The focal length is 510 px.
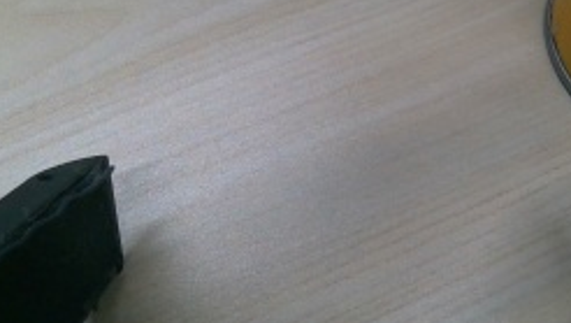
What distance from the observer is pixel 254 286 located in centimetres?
9.6

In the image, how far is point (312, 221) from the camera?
10.1cm

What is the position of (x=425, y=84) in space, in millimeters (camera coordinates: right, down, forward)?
(32, -17, 113)

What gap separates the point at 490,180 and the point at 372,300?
0.04 meters

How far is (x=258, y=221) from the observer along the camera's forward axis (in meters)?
0.10

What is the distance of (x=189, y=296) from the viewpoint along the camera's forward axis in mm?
96

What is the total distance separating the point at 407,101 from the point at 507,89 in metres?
0.02

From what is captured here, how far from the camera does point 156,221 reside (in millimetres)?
103

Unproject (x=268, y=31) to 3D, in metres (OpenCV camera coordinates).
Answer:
(-0.004, -0.031, 0.122)

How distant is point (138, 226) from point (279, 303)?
3.2 centimetres

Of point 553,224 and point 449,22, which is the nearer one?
point 553,224

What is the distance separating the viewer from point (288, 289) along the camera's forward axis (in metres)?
0.10

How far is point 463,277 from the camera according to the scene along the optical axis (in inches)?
3.71

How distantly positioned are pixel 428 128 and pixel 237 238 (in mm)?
47

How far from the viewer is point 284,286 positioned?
96mm

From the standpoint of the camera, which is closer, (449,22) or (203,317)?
(203,317)

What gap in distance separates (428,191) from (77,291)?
6.6 cm

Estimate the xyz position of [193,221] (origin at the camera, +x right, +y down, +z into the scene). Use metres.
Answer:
(-0.018, 0.012, 0.102)

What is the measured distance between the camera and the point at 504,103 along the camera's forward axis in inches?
4.32

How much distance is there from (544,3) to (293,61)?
6.5 cm

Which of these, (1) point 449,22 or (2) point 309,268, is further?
(1) point 449,22
